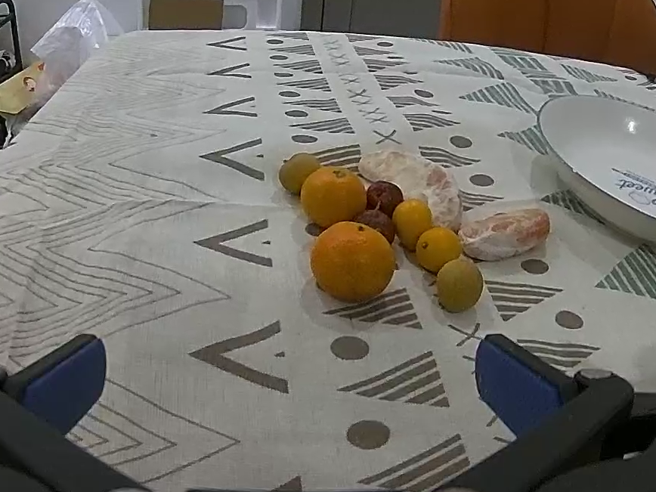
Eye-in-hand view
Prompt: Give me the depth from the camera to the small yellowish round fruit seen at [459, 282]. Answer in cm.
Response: 28.0cm.

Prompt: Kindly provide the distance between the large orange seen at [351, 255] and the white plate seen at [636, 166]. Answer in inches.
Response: 12.2in.

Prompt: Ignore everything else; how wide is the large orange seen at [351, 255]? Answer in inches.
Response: 1.7in.

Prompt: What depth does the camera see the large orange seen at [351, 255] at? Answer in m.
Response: 0.275m.

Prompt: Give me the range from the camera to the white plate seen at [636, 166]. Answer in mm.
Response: 419mm.

